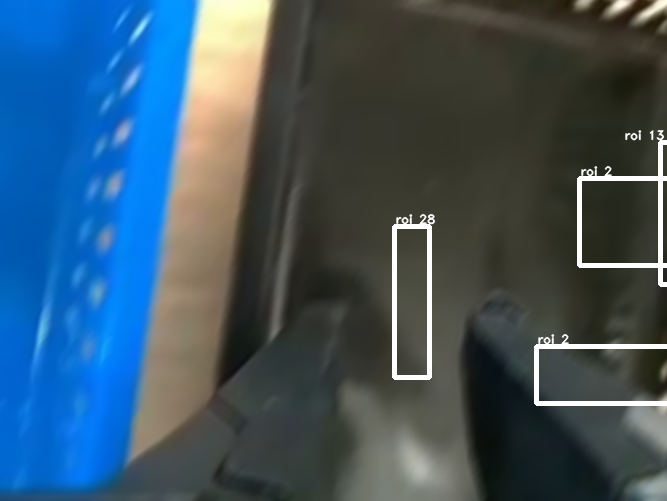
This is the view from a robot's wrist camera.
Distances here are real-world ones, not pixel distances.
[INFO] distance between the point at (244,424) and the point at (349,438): 6.0 in
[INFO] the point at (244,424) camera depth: 2.7 in
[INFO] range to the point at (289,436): 2.7 in
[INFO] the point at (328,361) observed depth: 3.4 in
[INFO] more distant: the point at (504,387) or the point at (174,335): the point at (174,335)
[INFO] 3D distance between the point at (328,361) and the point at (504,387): 0.8 in
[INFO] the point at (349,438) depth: 8.5 in
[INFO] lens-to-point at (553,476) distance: 3.0 in
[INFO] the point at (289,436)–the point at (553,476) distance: 1.1 in
